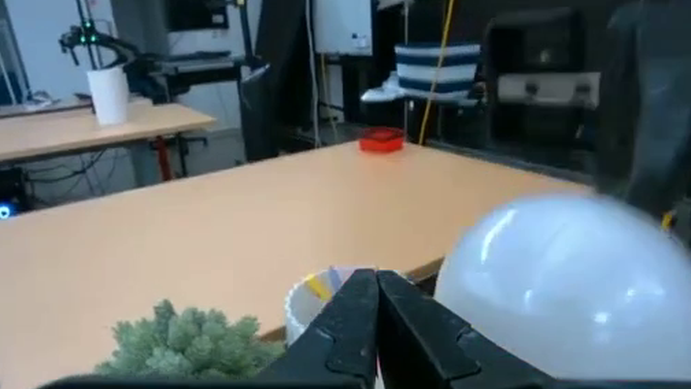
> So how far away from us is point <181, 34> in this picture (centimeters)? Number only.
300.9
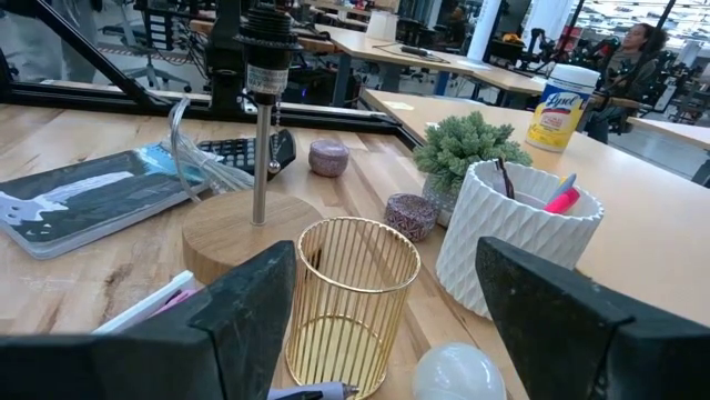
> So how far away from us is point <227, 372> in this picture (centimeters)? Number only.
6.2
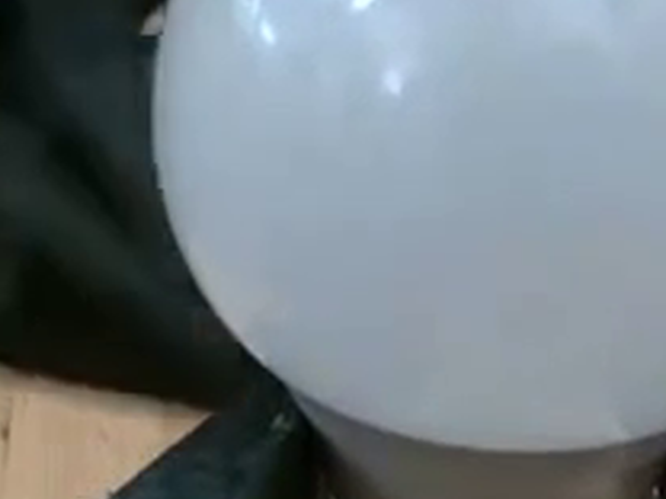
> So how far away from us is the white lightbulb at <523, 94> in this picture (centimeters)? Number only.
6.2
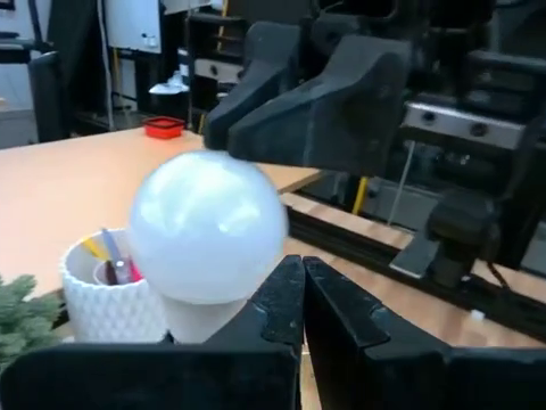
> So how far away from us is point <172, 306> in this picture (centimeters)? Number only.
13.7
